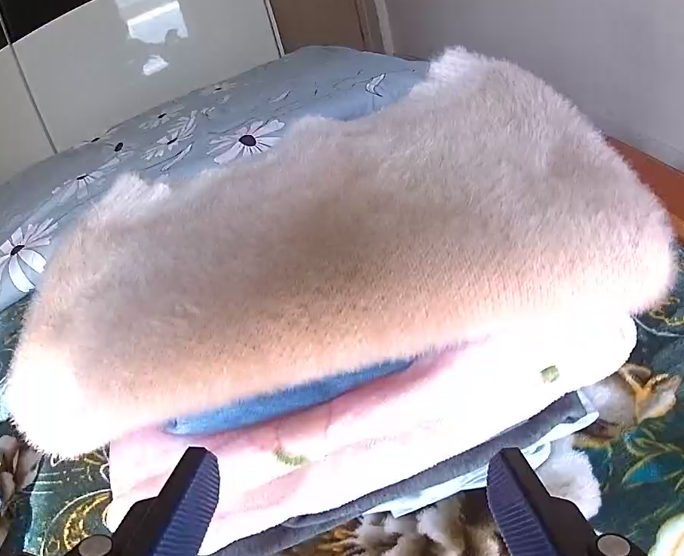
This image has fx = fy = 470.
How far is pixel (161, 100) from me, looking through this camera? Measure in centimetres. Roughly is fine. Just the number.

173

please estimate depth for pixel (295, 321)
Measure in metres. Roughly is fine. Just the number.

0.16

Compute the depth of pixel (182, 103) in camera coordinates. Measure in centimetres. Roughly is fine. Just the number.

136

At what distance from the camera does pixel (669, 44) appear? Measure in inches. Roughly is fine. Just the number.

47

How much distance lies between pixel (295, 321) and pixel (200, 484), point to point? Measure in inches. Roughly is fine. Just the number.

3

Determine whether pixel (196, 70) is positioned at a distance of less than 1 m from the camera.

No

